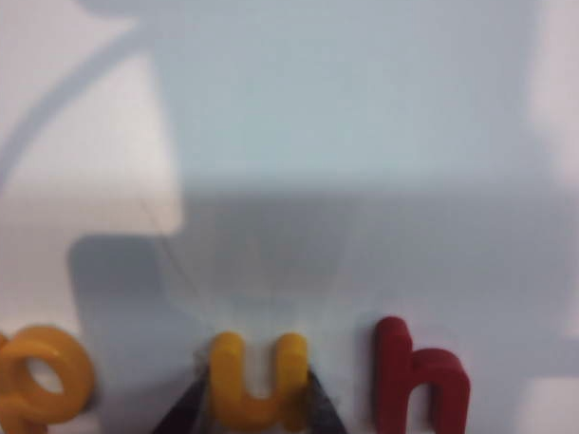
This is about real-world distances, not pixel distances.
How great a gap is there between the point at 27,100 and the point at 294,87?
0.050 m

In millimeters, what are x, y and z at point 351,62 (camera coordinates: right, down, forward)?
(11, -28, 77)

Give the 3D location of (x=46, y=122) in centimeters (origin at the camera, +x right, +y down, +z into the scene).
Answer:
(-4.6, -1.8, 8.2)

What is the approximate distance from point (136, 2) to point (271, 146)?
34 mm

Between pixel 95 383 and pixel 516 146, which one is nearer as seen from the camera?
pixel 516 146

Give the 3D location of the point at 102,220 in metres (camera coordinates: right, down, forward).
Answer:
(-0.038, 0.001, 0.089)

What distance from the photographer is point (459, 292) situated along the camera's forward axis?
0.094 meters

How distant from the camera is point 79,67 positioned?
0.079m

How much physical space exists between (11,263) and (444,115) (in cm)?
9.4

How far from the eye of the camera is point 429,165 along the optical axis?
8.4 centimetres

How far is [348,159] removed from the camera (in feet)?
0.274

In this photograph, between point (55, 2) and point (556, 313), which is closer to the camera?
point (55, 2)

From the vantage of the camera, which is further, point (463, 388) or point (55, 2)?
point (463, 388)

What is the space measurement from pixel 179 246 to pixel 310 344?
37 millimetres

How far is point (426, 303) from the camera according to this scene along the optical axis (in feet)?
0.312

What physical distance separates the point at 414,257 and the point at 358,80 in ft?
0.126

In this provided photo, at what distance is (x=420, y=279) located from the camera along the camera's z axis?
0.305 feet

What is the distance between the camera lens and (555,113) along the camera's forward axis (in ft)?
0.261

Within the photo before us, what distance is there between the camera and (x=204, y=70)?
0.078 meters

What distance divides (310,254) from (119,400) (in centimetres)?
6.0

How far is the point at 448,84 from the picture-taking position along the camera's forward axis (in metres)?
0.078
